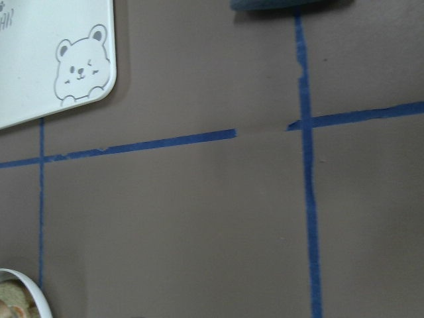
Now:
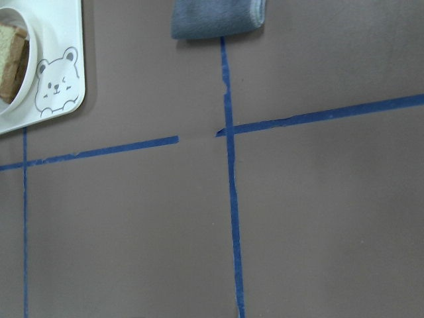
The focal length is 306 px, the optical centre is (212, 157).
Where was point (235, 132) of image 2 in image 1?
[314, 125]
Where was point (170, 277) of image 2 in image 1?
[224, 302]
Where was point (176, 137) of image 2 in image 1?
[233, 131]
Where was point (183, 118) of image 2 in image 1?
[242, 107]
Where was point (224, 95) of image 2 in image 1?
[300, 79]
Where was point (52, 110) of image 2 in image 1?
[75, 99]
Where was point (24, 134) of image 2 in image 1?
[40, 125]
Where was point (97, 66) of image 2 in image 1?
[131, 46]
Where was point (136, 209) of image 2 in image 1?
[179, 217]
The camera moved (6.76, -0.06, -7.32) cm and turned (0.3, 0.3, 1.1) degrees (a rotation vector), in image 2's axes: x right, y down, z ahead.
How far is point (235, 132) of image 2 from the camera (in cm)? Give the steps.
In image 1: (314, 125)
Lens distortion: small
Without the rotation = (314, 125) rotated by (-0.3, -0.3, -1.1) degrees = (312, 125)
Parallax in x = 312 - 235 = 77 px
Pixels from centre = 312 - 212 = 100 px
Depth = (focal length × move right - pixels from centre × move ahead) / parallax = (306 × 6.76 - 100 × (-7.32)) / 77 = (2068.56 - (-732)) / 77 = 2800.56 / 77 = 36.4 cm
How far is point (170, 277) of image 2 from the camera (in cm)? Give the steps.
In image 1: (224, 302)
Lens distortion: small
Without the rotation = (224, 302) rotated by (-0.3, -0.3, -1.1) degrees = (225, 304)
Parallax in x = 225 - 170 = 55 px
Pixels from centre = 225 - 212 = 13 px
Depth = (focal length × move right - pixels from centre × move ahead) / parallax = (306 × 6.76 - 13 × (-7.32)) / 55 = (2068.56 - (-95.16)) / 55 = 2163.72 / 55 = 39.3 cm
